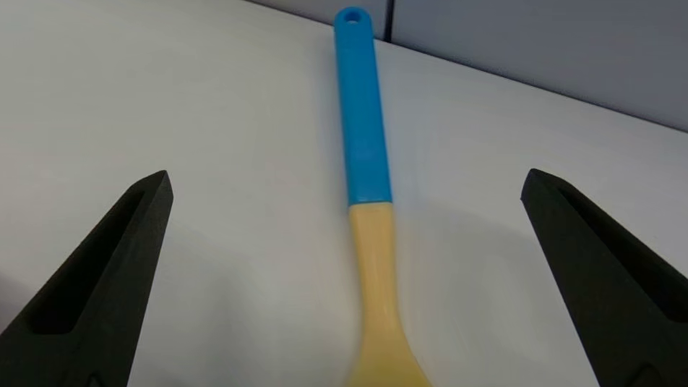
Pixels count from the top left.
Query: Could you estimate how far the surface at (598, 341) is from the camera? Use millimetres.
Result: roughly 92 millimetres
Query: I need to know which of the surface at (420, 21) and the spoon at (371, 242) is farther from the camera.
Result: the surface at (420, 21)
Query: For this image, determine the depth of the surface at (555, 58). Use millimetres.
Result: roughly 178 millimetres
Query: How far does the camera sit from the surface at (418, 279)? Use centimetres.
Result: roughly 15.7 centimetres
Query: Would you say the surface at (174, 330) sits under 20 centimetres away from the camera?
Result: yes
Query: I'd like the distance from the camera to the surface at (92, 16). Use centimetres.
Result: roughly 20.8 centimetres
